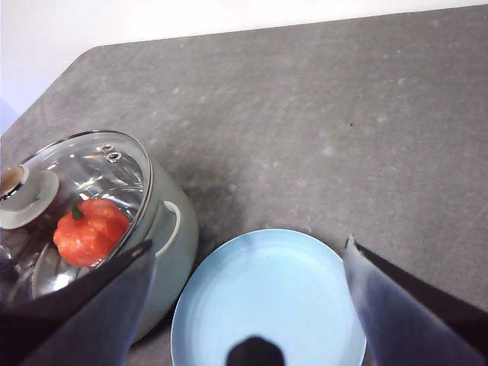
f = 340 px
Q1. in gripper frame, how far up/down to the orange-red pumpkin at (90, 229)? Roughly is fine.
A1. 5 in down

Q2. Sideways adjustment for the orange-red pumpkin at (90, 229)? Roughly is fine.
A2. 7 in left

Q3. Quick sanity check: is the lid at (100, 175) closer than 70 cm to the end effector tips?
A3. yes

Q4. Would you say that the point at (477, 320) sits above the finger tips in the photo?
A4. no

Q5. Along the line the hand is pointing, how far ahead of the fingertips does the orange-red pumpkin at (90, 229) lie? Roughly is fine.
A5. ~9 in

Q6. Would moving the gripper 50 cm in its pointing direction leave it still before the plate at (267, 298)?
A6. no

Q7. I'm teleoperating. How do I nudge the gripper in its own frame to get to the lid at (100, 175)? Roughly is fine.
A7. 8 in left / 3 in down / 12 in forward

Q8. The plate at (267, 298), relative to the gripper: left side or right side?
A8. right

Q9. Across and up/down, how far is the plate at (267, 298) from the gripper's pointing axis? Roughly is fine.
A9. 1 in right / 7 in down

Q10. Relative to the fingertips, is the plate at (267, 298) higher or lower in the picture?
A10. lower

